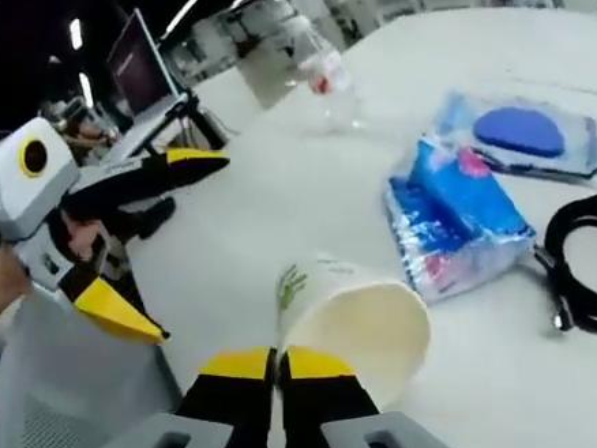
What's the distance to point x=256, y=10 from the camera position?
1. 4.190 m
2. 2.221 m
1
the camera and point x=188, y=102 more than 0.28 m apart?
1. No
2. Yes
2
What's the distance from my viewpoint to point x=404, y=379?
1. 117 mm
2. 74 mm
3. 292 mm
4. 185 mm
1
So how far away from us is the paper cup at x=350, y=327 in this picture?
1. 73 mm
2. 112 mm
2
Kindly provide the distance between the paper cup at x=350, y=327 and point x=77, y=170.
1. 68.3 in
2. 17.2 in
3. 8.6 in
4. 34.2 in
3
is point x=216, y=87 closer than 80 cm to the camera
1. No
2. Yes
1
